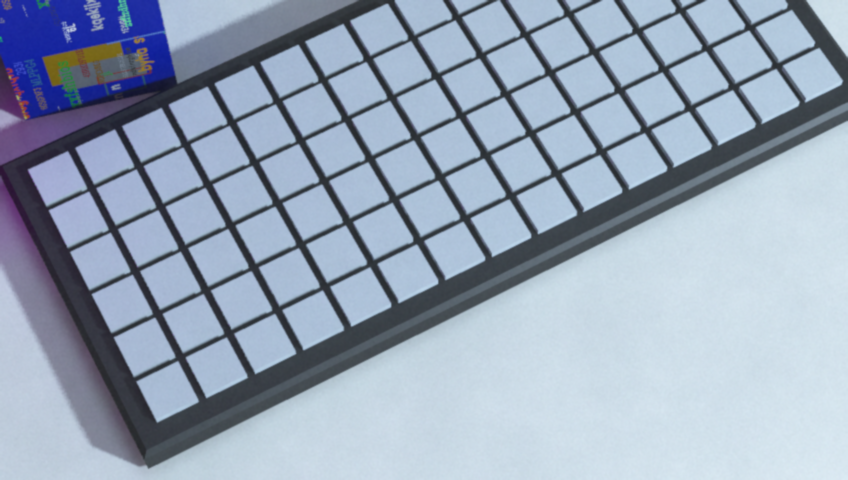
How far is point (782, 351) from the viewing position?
0.76 metres

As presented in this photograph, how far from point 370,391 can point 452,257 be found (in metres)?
0.06

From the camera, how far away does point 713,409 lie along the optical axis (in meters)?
0.75

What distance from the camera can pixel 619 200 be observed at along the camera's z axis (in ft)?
2.52

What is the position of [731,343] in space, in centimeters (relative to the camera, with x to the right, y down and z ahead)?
(11.1, 3.7, 75.8)

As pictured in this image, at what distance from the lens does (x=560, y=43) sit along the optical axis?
0.79 m

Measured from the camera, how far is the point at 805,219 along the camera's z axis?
779mm

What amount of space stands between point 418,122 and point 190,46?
0.10 metres

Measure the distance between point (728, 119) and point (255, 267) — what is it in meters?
0.18

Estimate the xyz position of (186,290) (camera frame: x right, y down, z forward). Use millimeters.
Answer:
(-85, 18, 752)

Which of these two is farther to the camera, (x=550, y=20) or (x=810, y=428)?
(x=550, y=20)

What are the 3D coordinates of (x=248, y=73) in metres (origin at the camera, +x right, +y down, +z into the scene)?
(-0.066, -0.062, 0.790)

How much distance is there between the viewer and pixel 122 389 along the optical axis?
73.9cm

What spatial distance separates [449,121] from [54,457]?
0.620 feet

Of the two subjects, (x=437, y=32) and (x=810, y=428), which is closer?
(x=810, y=428)

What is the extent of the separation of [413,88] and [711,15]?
116 mm

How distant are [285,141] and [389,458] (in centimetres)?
12.5

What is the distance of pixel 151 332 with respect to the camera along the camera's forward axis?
2.444ft

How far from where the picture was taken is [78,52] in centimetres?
76.9

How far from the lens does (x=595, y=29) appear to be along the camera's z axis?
0.80 m
